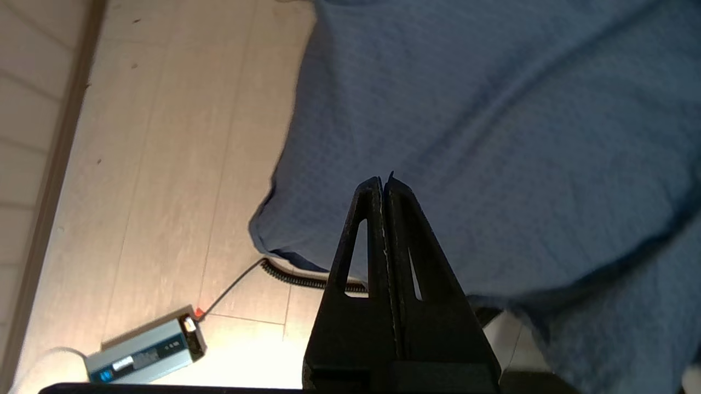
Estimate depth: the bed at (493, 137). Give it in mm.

Roughly 231 millimetres.

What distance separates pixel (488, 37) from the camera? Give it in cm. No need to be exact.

Its depth is about 23 centimetres.

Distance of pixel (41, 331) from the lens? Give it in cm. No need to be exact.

Roughly 95 centimetres.

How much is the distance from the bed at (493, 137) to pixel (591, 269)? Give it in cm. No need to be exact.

~13 centimetres

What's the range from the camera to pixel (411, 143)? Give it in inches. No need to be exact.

Looks like 9 inches.

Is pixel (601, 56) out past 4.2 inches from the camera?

Yes.

